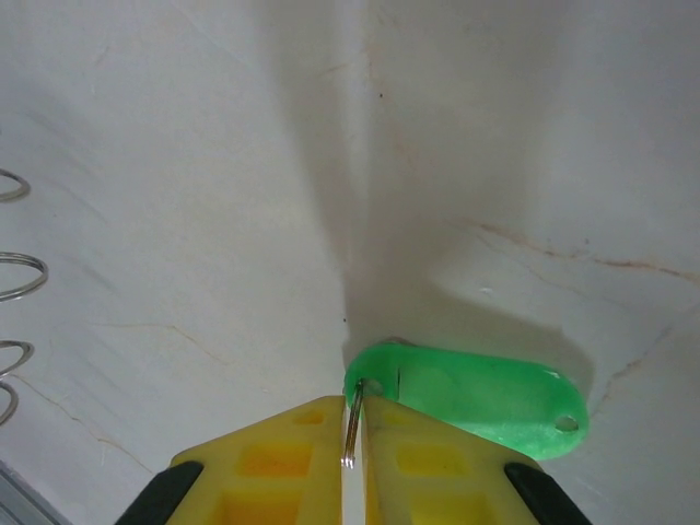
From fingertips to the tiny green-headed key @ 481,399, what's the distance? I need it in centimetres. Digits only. 2.7
